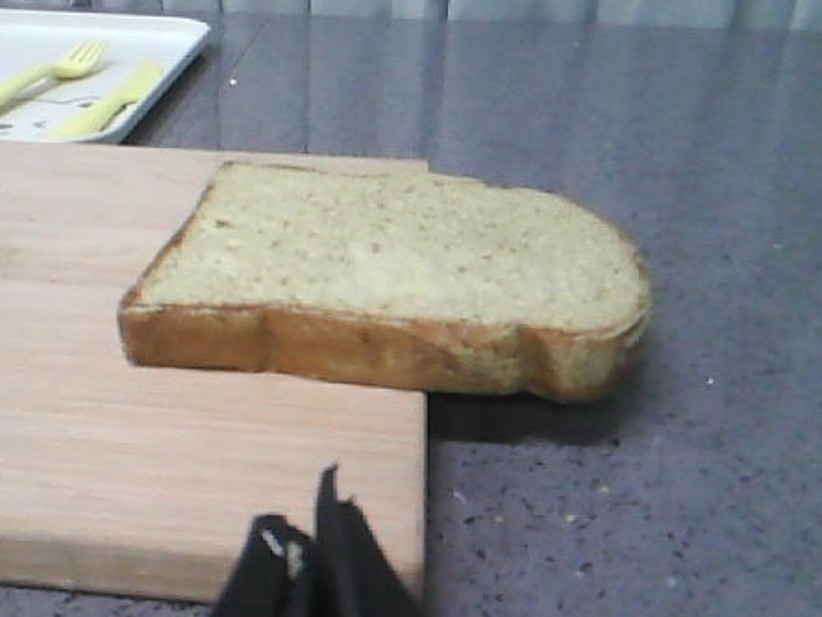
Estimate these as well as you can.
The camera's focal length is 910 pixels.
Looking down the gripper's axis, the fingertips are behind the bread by fifteen centimetres.
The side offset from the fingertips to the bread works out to four centimetres to the right.
